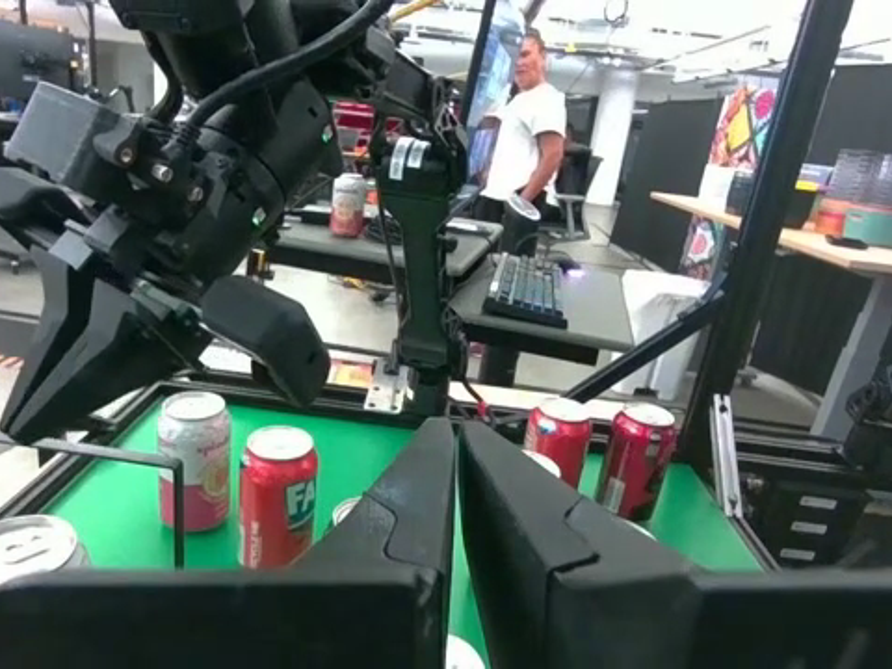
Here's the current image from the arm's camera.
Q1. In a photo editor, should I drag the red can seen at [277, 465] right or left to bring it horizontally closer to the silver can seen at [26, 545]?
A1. Left

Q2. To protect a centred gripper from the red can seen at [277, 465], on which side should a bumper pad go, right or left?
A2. Left

